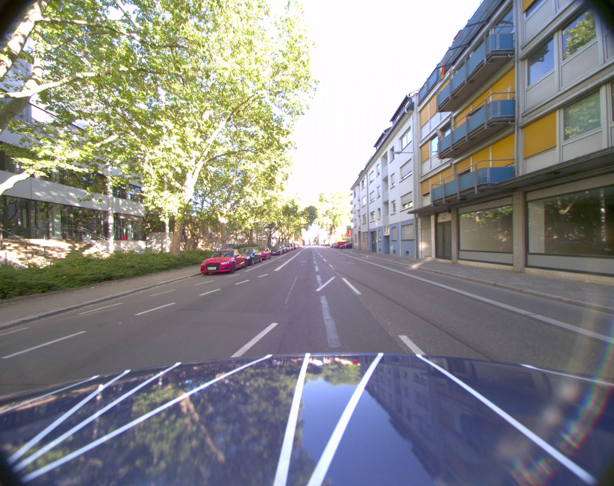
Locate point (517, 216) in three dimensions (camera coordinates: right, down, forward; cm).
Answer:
(876, -119, 901)

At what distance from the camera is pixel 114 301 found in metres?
7.24

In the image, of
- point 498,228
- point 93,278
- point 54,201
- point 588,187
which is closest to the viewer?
point 588,187

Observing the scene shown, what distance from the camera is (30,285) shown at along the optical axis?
6.87 meters

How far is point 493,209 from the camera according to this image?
34.0 ft

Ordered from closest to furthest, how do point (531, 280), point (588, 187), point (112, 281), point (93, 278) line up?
point (588, 187) < point (531, 280) < point (93, 278) < point (112, 281)

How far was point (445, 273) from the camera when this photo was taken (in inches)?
422

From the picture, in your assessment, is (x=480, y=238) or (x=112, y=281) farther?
(x=480, y=238)

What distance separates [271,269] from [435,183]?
12.8 metres

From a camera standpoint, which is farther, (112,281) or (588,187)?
(112,281)

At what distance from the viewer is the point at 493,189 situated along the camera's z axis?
9.03 m

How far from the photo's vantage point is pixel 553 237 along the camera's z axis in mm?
12751

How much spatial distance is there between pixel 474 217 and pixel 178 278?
1713cm

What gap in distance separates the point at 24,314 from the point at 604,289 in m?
16.3

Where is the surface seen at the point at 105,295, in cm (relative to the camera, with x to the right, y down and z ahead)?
(-739, 180, 784)

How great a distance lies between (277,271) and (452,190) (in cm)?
1056

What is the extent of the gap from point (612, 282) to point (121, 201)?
35752mm

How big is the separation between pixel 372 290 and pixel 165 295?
24.8ft

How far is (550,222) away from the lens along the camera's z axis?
12.7 metres

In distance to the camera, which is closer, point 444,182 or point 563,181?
point 563,181

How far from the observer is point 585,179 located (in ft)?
22.3

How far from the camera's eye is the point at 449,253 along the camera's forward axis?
13.7 m

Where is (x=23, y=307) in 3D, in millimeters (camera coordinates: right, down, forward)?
(-8311, 1797, 6291)
